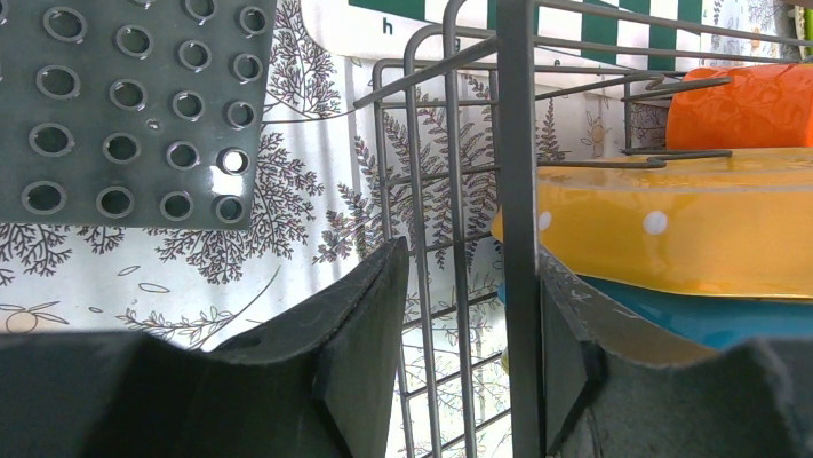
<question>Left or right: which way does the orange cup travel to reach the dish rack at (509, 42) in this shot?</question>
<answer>Left</answer>
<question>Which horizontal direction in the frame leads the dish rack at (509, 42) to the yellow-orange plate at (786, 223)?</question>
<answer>Right</answer>
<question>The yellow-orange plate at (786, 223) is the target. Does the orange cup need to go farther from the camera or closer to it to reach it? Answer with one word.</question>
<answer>Closer</answer>
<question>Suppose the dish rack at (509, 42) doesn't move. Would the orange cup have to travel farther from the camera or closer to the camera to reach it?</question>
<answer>Closer</answer>
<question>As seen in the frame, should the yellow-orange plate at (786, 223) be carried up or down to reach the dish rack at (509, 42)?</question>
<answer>Up</answer>
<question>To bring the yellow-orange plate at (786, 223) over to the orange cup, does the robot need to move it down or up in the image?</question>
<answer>Up</answer>
